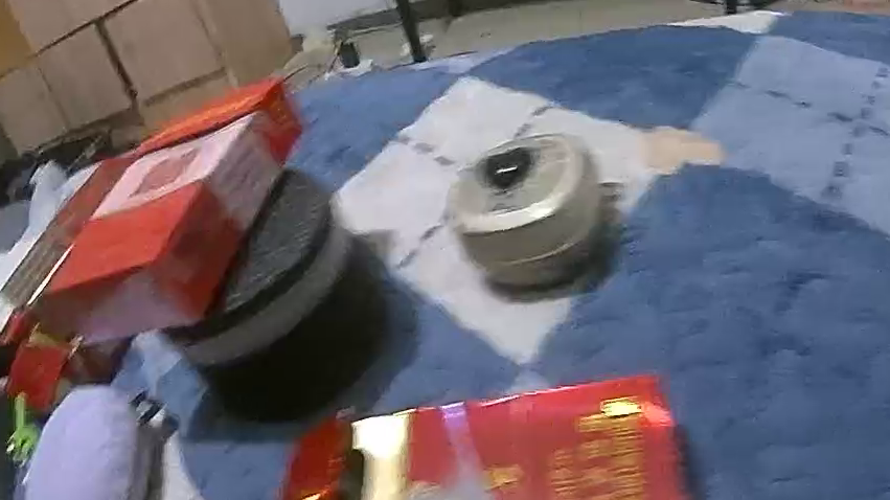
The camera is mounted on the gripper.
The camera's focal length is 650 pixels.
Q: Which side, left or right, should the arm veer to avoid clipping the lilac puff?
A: right
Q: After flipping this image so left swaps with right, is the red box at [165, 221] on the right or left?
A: right
